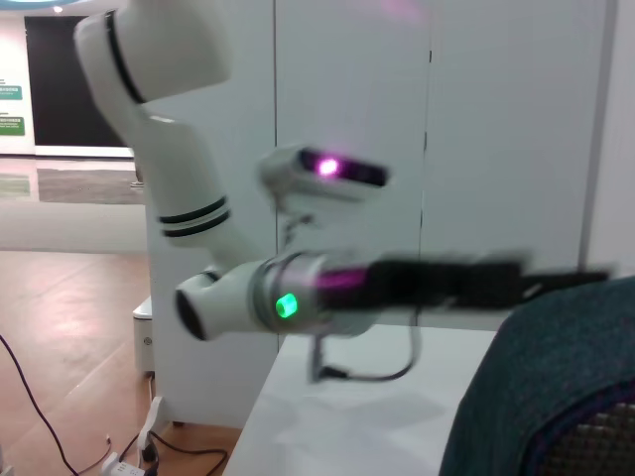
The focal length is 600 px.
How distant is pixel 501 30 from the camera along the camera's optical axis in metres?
1.270

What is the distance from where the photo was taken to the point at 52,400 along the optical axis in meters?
2.194

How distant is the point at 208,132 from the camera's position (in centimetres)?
149.2

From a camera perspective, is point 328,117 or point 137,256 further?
point 137,256

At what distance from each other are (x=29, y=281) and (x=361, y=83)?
2748mm

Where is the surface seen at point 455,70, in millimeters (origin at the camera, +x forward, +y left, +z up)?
(1308, -285, 368)

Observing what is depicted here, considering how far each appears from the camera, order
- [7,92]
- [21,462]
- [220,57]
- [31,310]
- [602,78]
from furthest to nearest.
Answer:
[7,92] > [31,310] > [21,462] > [602,78] > [220,57]

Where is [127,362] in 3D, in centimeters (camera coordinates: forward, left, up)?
(248.0, 80.6, -50.1)

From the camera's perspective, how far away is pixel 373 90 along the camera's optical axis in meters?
1.358

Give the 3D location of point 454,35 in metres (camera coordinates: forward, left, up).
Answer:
(1.292, -0.279, 0.439)

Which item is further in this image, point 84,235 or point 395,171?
point 84,235

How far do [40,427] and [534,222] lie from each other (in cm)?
169.8

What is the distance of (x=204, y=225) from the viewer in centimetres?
53.3

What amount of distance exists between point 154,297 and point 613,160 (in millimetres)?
1246

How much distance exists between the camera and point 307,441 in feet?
1.583

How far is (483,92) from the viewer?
51.46 inches

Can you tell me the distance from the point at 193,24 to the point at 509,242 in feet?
3.458

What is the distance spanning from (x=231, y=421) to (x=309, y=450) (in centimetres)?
141.7

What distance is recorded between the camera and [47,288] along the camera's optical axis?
130.32 inches

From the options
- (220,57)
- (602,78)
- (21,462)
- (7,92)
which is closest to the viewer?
(220,57)

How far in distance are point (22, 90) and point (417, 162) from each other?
4.304 m

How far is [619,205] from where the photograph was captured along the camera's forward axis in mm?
1179
